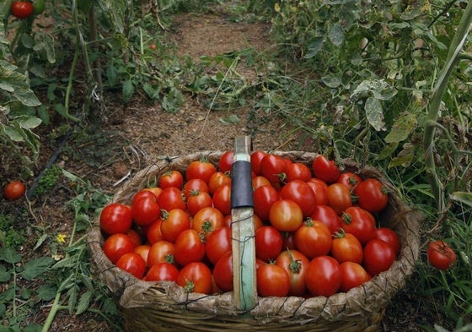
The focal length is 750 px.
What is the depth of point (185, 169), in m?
1.571
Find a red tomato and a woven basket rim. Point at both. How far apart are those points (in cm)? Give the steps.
Red tomato: pixel (294, 269), depth ≈ 127.3 cm
Woven basket rim: pixel (265, 306), depth ≈ 117.0 cm
Offset across the image ≈ 6.8 cm
Depth offset = 127.3 - 117.0 = 10.3 cm
Straight-line distance = √(offset across the image² + depth offset²) = √(6.8² + 10.3²) = 12.3 cm
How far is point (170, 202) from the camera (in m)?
1.410
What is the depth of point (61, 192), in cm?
175.6
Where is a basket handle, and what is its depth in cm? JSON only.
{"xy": [243, 225], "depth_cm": 120.1}
